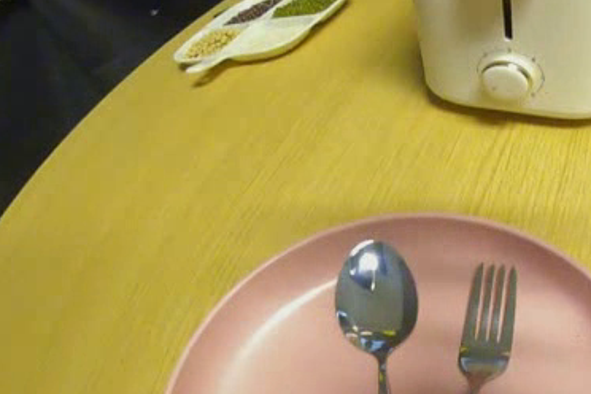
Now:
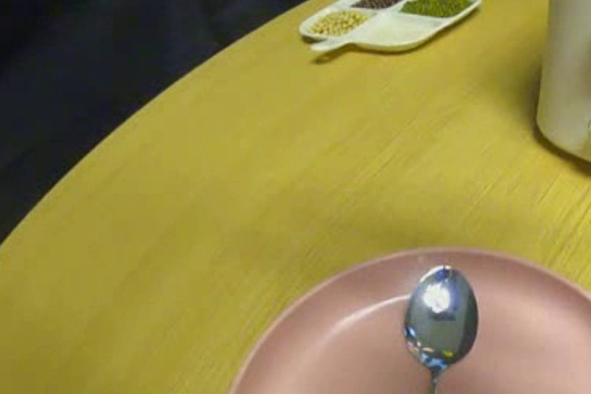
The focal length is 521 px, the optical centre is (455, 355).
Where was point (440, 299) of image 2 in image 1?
[369, 274]
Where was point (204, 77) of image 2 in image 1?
[92, 124]
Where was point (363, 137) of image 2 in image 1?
[254, 140]
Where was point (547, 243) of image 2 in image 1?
[466, 197]
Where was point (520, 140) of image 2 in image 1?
[415, 107]
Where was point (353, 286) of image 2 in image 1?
[271, 284]
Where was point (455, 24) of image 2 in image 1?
[327, 18]
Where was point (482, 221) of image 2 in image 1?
[393, 190]
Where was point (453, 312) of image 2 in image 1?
[386, 285]
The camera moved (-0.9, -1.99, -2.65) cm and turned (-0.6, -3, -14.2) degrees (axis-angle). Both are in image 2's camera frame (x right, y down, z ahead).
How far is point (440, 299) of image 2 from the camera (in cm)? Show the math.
Same point in image 1: (369, 274)
Lens distortion: too large to triangulate
Depth ≈ 25.8 cm
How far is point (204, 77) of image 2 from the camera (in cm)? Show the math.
Same point in image 1: (92, 124)
Lens distortion: too large to triangulate
Depth ≈ 42.6 cm
